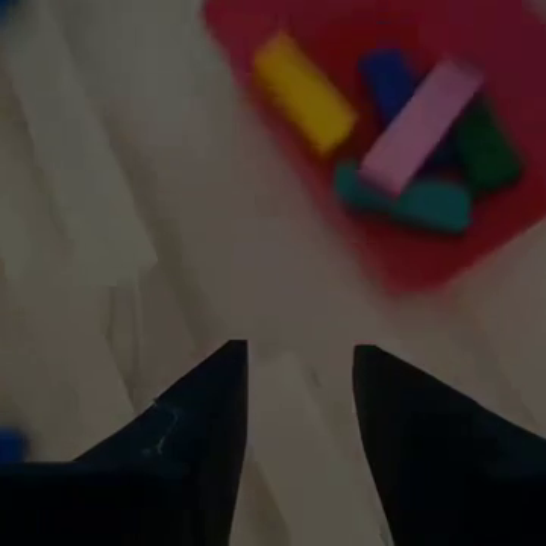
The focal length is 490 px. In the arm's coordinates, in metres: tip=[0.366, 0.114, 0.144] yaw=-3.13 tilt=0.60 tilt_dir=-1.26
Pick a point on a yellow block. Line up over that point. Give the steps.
Yellow block: at (317, 108)
Spot straight below the gripper: (337, 371)
Gap right in the picture ~ -0.006 m
Gap up in the picture ~ 0.143 m
Picture right, in the arm's axes = (cos(yaw), sin(yaw)) = (cos(-3.13), sin(-3.13)) = (-1.000, -0.012)
Picture up, in the arm's axes = (-sin(yaw), cos(yaw)) = (0.012, -1.000)
Move = gap right * picture right + gap up * picture up = -0.006 * (-1.000, -0.012) + 0.143 * (0.012, -1.000) = (0.008, -0.143) m
Goal = tip + move = (0.366, 0.114) + (0.008, -0.143) = (0.374, -0.029) m
Length of the move = sqrt(0.008**2 + (-0.143)**2) = 0.143 m
Lined up before the move (within 0.02 m)? 0.143 >= 0.02, so no
